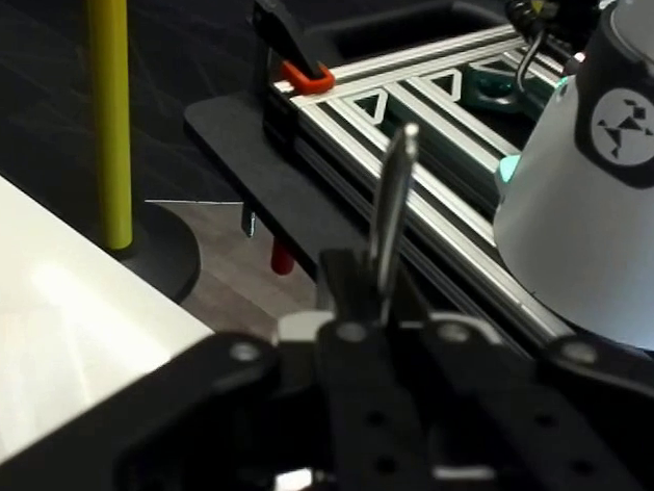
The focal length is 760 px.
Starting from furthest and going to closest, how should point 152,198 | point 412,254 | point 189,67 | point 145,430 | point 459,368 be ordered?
point 189,67, point 152,198, point 412,254, point 459,368, point 145,430

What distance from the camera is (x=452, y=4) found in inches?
28.53

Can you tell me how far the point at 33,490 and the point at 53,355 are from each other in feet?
0.939

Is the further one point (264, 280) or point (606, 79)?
point (264, 280)

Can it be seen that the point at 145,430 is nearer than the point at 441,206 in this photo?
Yes

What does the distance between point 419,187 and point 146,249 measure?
123.2 centimetres

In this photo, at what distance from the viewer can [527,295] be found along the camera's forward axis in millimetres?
450

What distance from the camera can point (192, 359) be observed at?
4.63 inches

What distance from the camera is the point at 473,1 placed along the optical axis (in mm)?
728

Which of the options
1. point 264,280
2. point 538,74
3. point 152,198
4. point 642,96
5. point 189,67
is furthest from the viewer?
point 189,67

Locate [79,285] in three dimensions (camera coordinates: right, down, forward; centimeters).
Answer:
(-13.2, 2.2, 39.3)

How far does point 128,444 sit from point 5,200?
1.235 feet

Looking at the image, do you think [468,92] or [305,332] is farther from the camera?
[468,92]

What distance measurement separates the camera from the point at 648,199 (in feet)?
1.275

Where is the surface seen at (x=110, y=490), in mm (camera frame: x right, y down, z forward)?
(-26, 29, 90)

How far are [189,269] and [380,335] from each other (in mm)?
1534

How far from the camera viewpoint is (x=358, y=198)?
1.735 ft

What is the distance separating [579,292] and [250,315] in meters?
1.229

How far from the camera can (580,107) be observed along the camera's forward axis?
404 mm

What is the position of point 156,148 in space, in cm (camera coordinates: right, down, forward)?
(-45.9, -26.2, 200.7)

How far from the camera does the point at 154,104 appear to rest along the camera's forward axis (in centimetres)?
216.7

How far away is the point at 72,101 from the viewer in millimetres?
2058

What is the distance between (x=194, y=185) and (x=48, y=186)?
0.366 m
